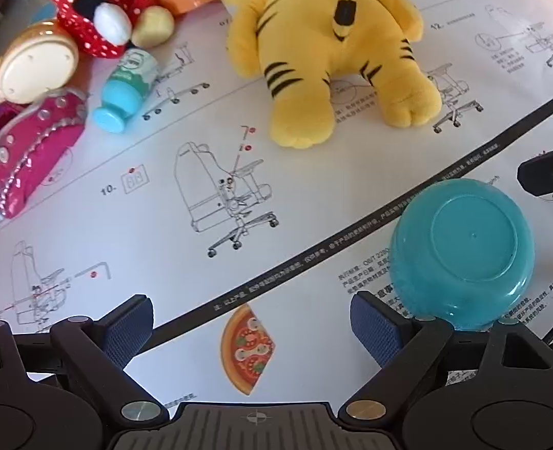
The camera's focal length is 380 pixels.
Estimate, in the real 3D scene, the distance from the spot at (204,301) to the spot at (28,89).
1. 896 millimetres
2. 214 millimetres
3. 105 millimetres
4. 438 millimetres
2. 214 millimetres
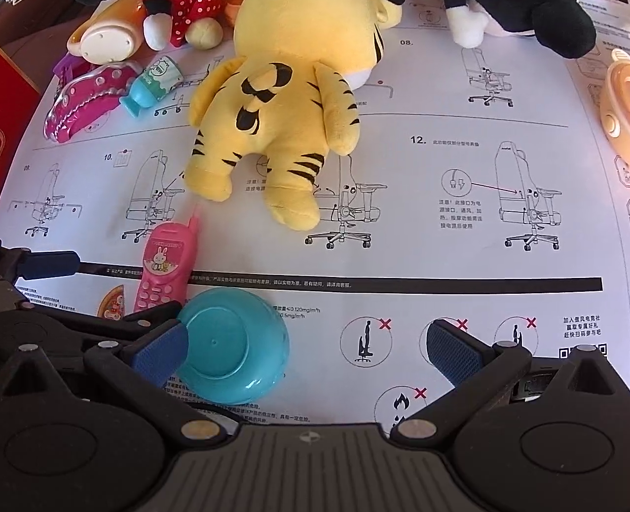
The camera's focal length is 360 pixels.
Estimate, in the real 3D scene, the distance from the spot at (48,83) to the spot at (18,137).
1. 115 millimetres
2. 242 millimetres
1. 115 millimetres
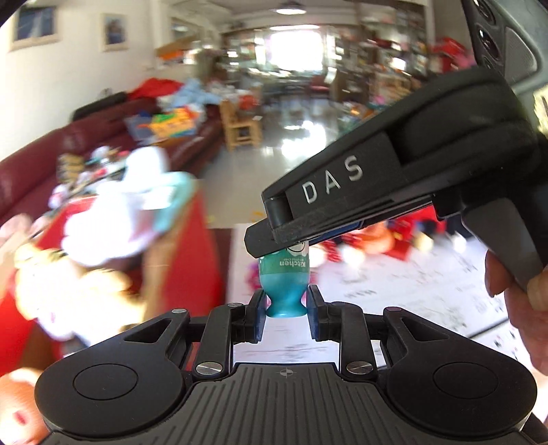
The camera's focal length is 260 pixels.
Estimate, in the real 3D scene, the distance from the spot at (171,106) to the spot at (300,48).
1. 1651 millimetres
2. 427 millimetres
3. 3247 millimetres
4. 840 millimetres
3. 3247 millimetres
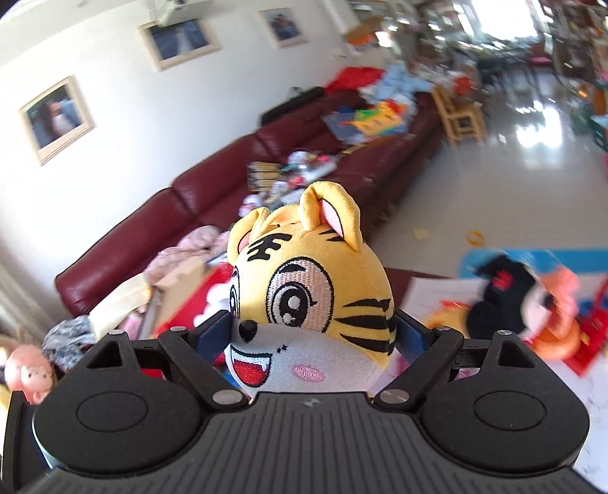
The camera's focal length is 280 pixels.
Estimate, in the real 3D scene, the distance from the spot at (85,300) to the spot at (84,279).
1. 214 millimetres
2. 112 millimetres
2. 112 millimetres
